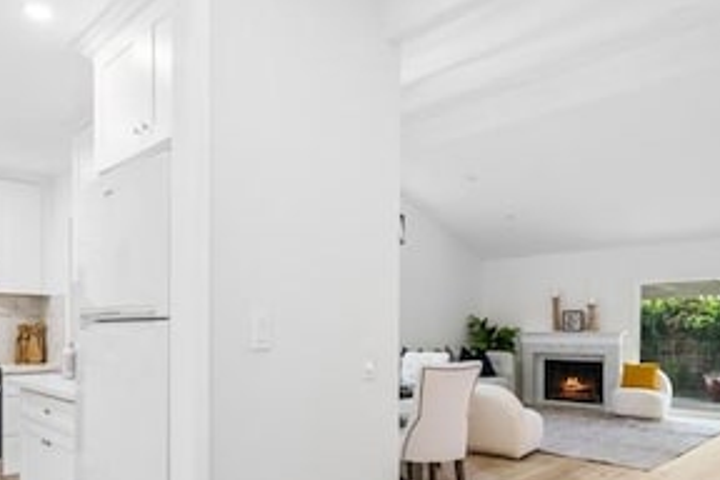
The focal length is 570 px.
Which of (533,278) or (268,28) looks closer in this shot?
(268,28)

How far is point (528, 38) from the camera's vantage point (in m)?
4.02

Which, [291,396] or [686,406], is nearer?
[291,396]

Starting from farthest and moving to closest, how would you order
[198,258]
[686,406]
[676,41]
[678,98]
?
[686,406], [678,98], [676,41], [198,258]

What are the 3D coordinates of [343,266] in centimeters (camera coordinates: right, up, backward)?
(-7, -12, -202)

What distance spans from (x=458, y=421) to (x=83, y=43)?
290 cm

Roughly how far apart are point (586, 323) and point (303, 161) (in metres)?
7.86

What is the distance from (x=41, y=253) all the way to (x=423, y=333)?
18.5 feet

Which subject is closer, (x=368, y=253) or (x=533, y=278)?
(x=368, y=253)

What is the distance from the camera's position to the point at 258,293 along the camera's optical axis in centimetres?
171

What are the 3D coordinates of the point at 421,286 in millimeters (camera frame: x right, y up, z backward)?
(882, -804, -8722)

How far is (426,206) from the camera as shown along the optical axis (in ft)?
28.9

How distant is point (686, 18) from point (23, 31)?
374 centimetres

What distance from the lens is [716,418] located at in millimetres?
7404

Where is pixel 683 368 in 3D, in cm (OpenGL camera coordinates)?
(448, -190, -810)

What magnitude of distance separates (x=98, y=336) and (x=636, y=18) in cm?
364

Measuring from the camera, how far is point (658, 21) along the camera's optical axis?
3.91 meters

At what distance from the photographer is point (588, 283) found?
8.91 m

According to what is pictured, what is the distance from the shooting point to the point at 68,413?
2550 mm

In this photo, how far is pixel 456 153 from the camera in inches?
278

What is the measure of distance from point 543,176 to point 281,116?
233 inches

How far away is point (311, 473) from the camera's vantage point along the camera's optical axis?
178cm

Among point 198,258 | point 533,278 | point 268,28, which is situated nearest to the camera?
point 198,258
